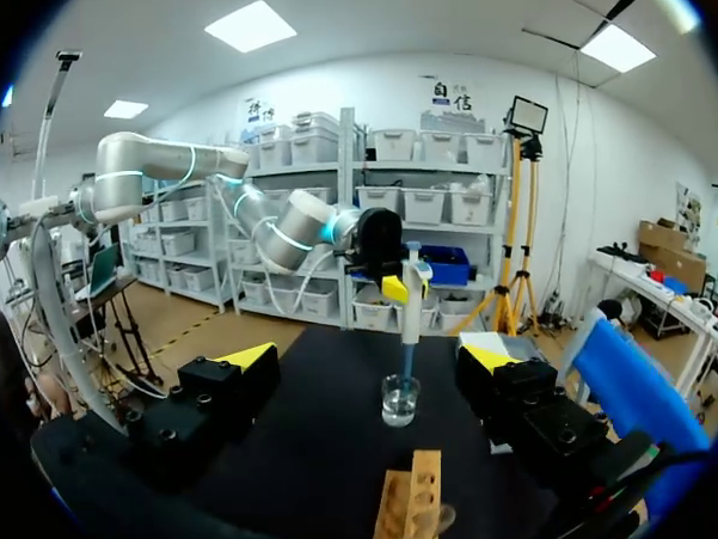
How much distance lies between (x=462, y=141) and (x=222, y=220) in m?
2.567

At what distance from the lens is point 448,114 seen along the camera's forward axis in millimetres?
1835

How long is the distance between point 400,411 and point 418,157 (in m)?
1.913

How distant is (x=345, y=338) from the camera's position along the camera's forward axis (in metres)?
0.686

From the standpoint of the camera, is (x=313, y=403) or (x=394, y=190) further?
(x=394, y=190)

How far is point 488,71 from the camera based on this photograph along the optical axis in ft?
5.200

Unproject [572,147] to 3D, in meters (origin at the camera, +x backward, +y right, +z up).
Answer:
(-1.554, 2.060, 1.158)

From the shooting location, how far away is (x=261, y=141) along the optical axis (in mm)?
1817

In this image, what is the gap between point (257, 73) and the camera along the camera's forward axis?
2.058 meters

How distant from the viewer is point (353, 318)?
2036mm

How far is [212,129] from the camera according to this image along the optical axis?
2426 millimetres

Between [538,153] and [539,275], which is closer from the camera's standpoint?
[538,153]

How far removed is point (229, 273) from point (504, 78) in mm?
3274

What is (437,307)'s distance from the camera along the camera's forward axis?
183.7cm

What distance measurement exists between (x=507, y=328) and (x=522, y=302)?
33.9 cm

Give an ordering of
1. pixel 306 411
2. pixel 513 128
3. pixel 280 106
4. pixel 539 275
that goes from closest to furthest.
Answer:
pixel 306 411 < pixel 513 128 < pixel 539 275 < pixel 280 106

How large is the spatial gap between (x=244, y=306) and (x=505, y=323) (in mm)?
2484

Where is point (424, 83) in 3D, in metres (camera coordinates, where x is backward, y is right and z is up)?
(-1.795, 0.588, 1.706)

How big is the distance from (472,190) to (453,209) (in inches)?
8.30

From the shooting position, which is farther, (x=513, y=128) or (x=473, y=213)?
(x=473, y=213)

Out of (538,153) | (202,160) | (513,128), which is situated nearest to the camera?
(202,160)

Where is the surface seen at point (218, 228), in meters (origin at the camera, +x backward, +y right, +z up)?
(-2.534, -1.612, 0.446)

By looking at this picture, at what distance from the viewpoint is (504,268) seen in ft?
4.978
